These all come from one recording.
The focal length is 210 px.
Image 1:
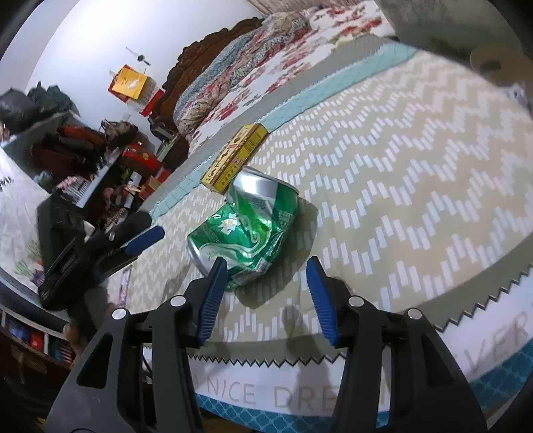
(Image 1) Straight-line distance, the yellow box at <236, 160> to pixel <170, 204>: 25.5 cm.
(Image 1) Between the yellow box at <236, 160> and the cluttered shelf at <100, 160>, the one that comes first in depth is the yellow box.
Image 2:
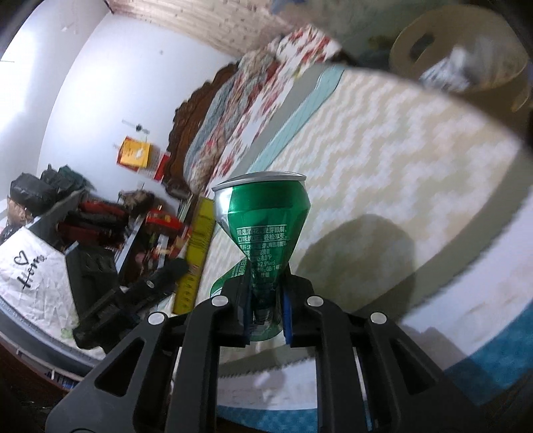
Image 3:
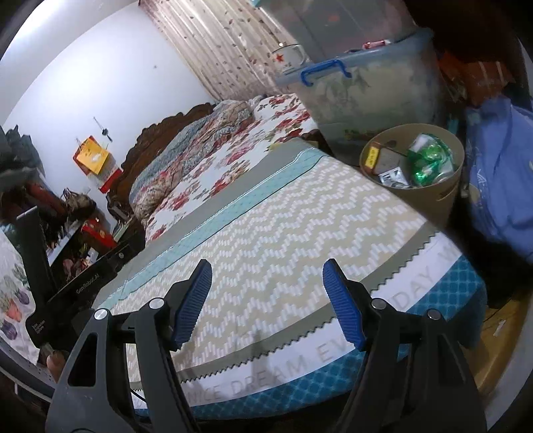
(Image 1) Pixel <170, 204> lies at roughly 45.5 cm from the camera.
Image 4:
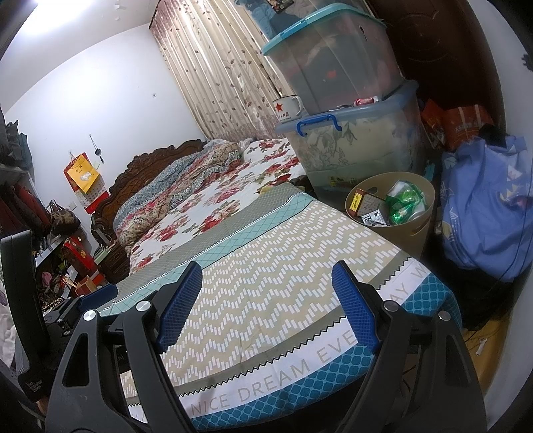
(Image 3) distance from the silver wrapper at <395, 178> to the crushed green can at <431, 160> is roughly 8.7 cm
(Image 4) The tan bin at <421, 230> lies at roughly 32.6 cm from the camera.
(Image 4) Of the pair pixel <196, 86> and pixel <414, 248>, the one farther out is pixel <196, 86>.
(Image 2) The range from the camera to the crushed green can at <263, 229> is 8.6 cm.
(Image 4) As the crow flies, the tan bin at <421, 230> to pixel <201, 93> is 242.6 cm.
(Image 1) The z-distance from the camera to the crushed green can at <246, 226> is 17.2 cm.
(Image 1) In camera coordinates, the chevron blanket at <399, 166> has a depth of 13.5 cm.
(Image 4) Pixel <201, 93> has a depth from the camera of 198.0 cm.
